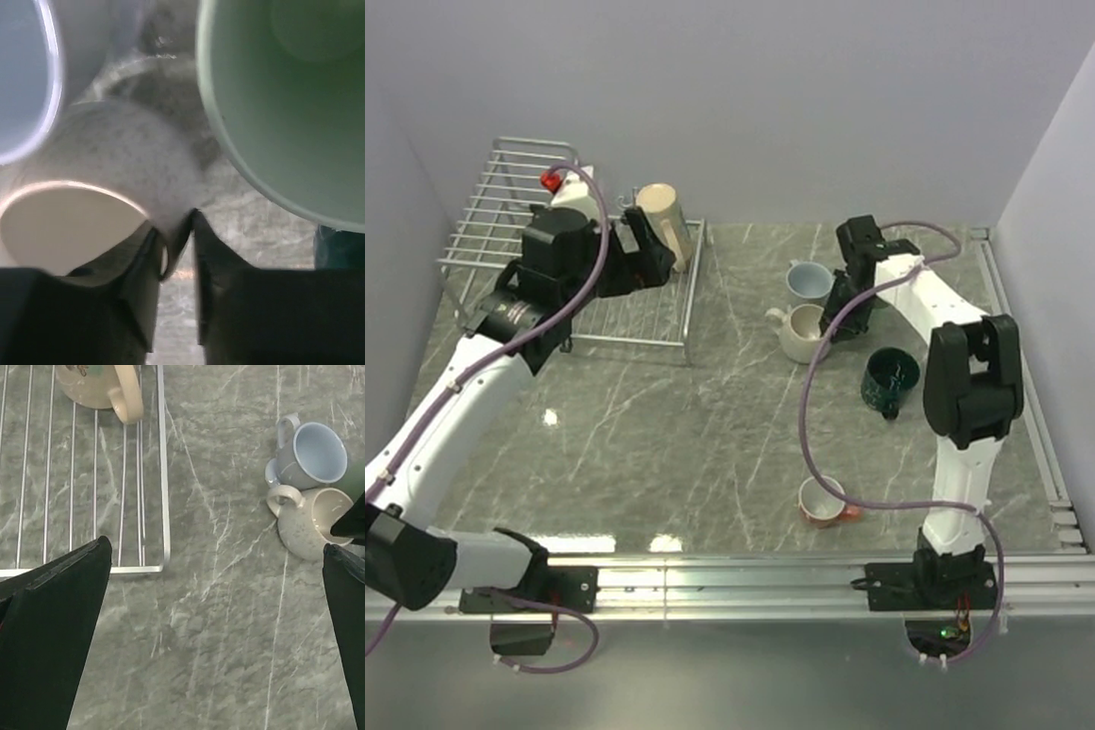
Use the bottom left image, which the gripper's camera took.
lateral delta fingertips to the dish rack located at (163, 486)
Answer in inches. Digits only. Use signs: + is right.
-3.2
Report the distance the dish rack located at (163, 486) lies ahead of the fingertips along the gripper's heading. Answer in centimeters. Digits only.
22.9
